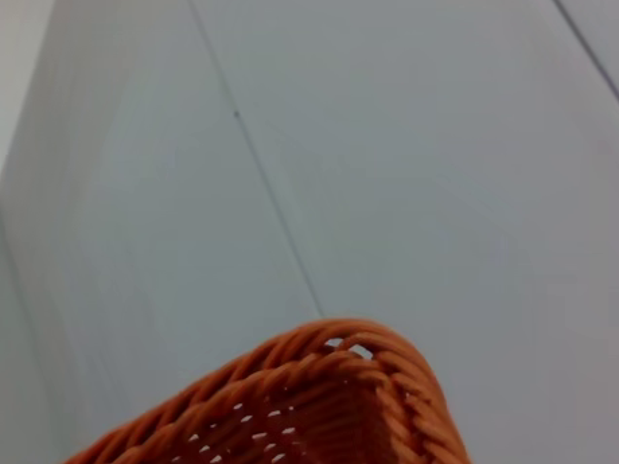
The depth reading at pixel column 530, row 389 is 58 centimeters.
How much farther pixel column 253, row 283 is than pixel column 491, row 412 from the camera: 26 centimeters.
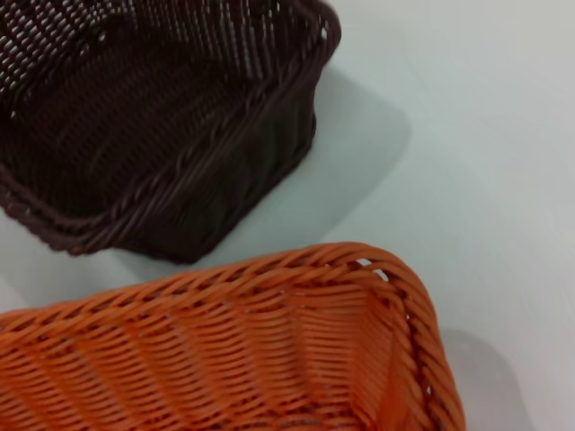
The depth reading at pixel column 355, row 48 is 41 centimeters.
